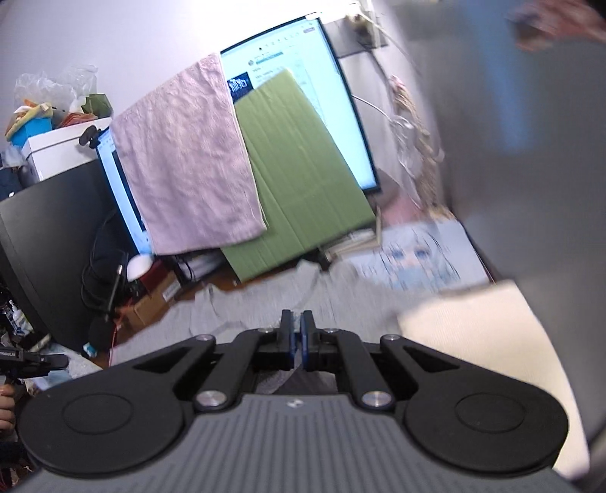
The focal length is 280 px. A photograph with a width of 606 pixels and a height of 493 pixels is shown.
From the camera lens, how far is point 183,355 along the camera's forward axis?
77mm

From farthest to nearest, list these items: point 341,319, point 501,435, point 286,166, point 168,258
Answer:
point 168,258 → point 286,166 → point 341,319 → point 501,435

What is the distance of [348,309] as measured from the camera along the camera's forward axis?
36.8cm

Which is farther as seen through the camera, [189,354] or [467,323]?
[467,323]

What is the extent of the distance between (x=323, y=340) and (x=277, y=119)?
42.3 cm

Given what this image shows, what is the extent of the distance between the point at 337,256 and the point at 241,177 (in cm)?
21.1

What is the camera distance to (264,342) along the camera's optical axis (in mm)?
95

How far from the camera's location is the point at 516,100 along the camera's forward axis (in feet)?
0.53

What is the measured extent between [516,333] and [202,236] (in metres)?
0.54

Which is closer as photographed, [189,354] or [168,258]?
[189,354]

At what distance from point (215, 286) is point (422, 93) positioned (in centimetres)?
55.3

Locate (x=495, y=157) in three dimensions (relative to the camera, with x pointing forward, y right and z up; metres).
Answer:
(0.255, 0.223, 0.109)

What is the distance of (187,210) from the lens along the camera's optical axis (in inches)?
20.97

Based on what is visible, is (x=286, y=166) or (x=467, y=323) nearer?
(x=467, y=323)

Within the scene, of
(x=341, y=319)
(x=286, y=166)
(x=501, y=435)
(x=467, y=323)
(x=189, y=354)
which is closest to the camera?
(x=501, y=435)

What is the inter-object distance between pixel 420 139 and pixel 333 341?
0.41 meters

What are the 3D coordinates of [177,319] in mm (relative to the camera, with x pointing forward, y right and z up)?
(516, -244, -131)

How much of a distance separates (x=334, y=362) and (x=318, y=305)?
0.32m

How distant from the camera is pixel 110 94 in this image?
60.6 centimetres

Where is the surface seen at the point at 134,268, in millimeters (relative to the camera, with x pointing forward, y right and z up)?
(576, -384, -34)

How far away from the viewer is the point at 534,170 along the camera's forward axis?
174mm

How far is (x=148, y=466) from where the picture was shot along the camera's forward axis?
34 millimetres

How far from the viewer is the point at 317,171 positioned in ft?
1.49
